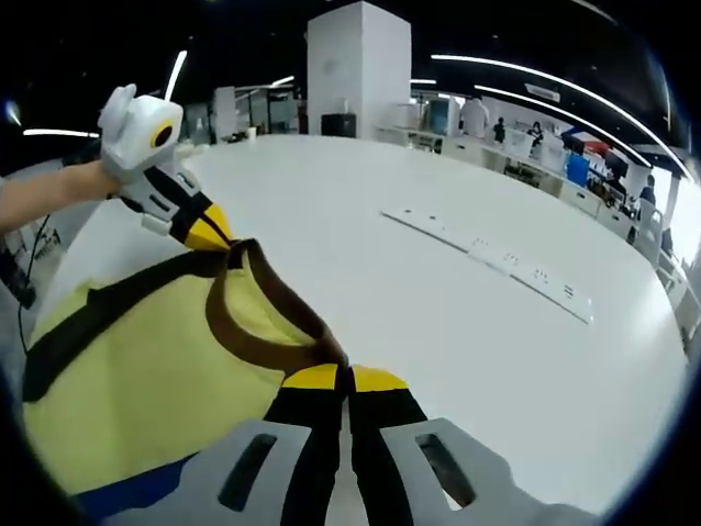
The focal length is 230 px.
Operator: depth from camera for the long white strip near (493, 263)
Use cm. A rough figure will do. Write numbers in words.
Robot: Twenty-one centimetres.
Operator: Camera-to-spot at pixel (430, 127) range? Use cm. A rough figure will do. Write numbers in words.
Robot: One hundred ninety centimetres.
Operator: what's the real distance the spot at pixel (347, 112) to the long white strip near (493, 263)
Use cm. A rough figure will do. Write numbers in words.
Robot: Two hundred seventy-two centimetres.
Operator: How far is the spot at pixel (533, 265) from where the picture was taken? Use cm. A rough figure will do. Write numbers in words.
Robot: Twenty-one centimetres.
